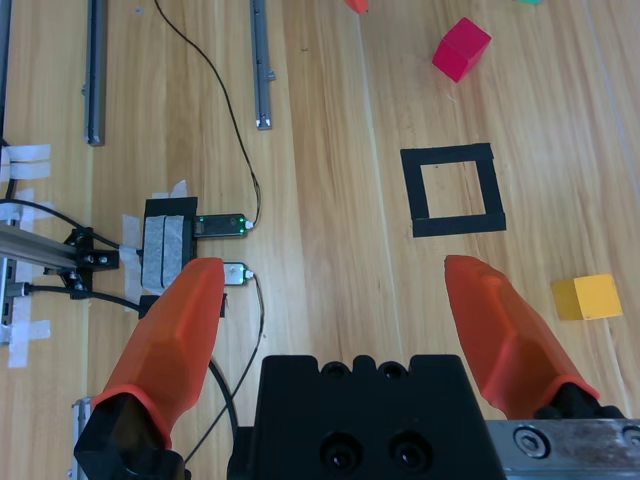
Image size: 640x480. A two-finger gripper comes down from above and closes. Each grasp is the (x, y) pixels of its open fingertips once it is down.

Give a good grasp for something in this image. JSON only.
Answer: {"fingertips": [[436, 41], [478, 74]]}

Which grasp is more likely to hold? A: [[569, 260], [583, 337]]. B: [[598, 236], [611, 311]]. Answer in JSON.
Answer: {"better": "A", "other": "finger_hits_object"}

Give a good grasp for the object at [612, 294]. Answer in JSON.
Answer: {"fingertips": [[569, 258], [584, 340]]}

